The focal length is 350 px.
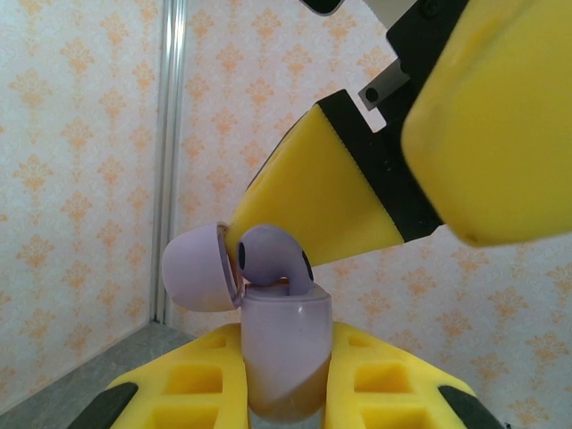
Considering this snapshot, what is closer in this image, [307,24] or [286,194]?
[286,194]

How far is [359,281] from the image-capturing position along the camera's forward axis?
66.9 cm

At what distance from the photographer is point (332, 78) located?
635mm

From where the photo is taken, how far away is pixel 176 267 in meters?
0.076

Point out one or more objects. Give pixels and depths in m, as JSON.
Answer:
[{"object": "lilac earbud", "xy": [273, 255], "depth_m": 0.076}, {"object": "open lilac case", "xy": [286, 349], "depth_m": 0.067}]

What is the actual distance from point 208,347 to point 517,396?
2.401 feet

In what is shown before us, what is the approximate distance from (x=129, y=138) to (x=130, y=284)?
0.310m

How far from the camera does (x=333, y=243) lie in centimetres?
11.1

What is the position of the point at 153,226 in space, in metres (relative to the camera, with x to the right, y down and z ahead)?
(-0.288, 0.025, 0.788)

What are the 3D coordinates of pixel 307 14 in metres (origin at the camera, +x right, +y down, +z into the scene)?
(0.046, -0.365, 0.635)

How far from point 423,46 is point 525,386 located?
2.313 feet

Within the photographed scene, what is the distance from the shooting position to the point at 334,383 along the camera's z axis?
62mm

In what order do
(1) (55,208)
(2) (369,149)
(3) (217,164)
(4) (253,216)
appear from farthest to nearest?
(3) (217,164) > (1) (55,208) > (2) (369,149) > (4) (253,216)

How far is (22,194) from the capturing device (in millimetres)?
512

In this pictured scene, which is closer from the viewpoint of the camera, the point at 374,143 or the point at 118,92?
the point at 374,143

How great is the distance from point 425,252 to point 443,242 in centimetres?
3.4

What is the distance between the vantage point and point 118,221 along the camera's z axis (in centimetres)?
69.3

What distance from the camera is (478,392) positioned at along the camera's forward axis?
622 millimetres
